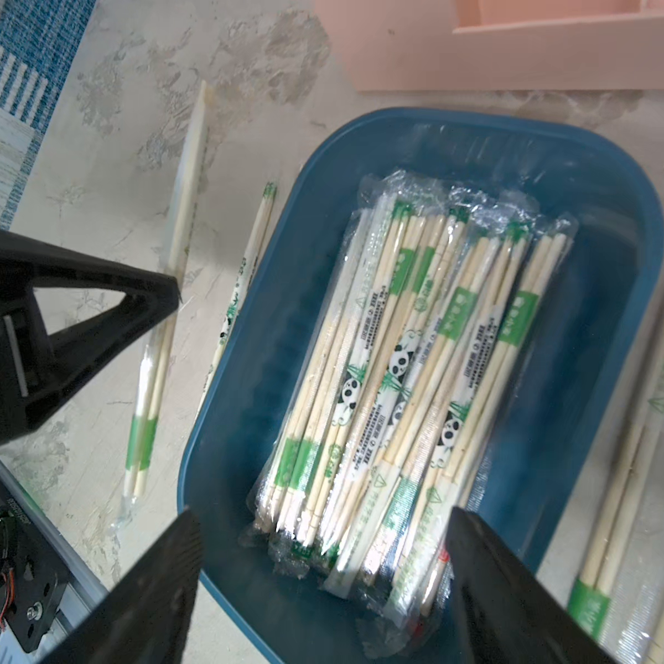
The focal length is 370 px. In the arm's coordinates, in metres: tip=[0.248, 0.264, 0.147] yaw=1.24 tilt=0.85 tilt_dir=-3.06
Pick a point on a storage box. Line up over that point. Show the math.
Storage box: at (462, 123)
Spot straight below the gripper: (421, 496)
Error right in the picture ≈ 0.042 m
Error up in the picture ≈ 0.156 m
Picture right, in the arm's axes = (cos(yaw), sin(yaw)) = (cos(1.24), sin(1.24)) = (0.325, 0.946)
Picture up, in the arm's axes = (-sin(yaw), cos(yaw)) = (-0.946, 0.325)
Move = error right × picture right + error up × picture up = 0.042 × (0.325, 0.946) + 0.156 × (-0.946, 0.325) = (-0.134, 0.090) m
Goal = tip + move = (0.248, 0.264) + (-0.134, 0.090) = (0.114, 0.354) m
Distance to move = √((-0.134)² + 0.090²) = 0.161 m
Lined up before the move (within 0.02 m)? 0.161 ≥ 0.02, so no
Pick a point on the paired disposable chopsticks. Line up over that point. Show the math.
Paired disposable chopsticks: at (405, 374)
Spot straight below the gripper: (421, 496)
Error right in the picture ≈ -0.004 m
Error up in the picture ≈ 0.062 m
Picture right, in the arm's axes = (cos(yaw), sin(yaw)) = (cos(1.24), sin(1.24)) = (0.325, 0.946)
Picture up, in the arm's axes = (-sin(yaw), cos(yaw)) = (-0.946, 0.325)
Move = error right × picture right + error up × picture up = -0.004 × (0.325, 0.946) + 0.062 × (-0.946, 0.325) = (-0.060, 0.016) m
Goal = tip + move = (0.248, 0.264) + (-0.060, 0.016) = (0.188, 0.280) m
Distance to move = √((-0.060)² + 0.016²) = 0.062 m
Lined up before the move (within 0.02 m)? 0.062 ≥ 0.02, so no
